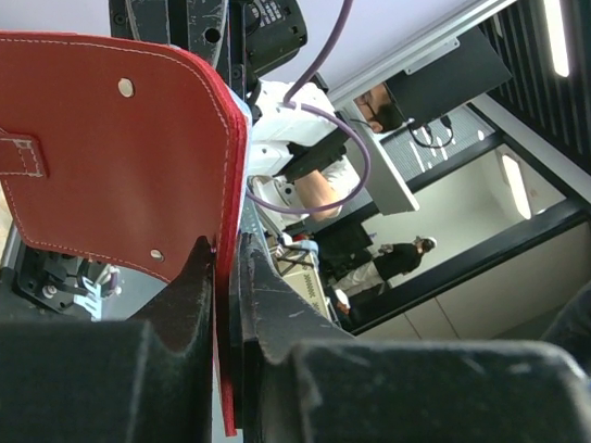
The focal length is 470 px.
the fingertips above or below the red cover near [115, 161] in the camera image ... below
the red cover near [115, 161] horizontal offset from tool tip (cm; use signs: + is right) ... -4.2
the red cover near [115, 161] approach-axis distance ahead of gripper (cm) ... 3.5
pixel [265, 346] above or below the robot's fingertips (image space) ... below
